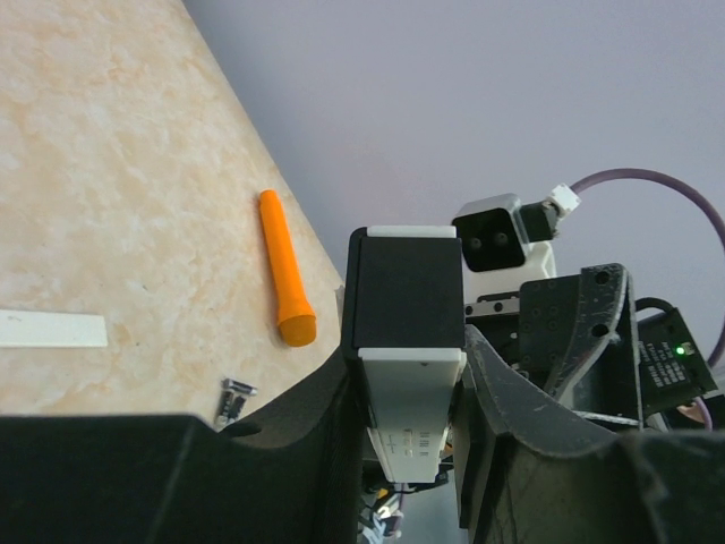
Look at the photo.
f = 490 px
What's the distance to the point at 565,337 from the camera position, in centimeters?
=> 24.3
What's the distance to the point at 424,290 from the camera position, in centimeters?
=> 9.3
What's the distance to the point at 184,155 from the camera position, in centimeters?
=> 63.1
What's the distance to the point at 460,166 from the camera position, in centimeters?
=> 79.4
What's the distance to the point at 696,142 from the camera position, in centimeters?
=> 68.3
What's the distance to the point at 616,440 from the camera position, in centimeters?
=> 3.8
